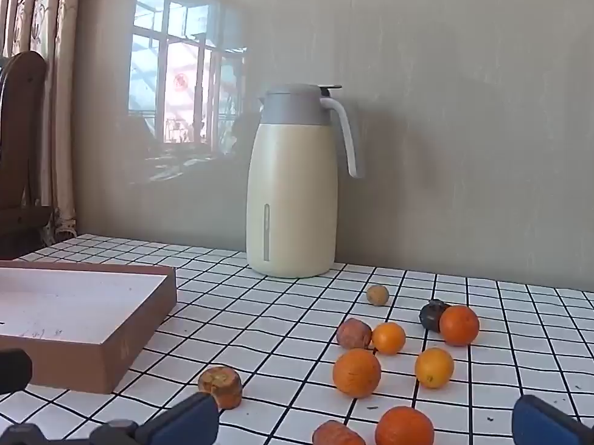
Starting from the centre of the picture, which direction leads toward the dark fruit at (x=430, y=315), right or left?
right
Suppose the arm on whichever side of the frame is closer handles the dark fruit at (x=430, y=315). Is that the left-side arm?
no
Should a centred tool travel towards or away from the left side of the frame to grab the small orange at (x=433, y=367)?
away from
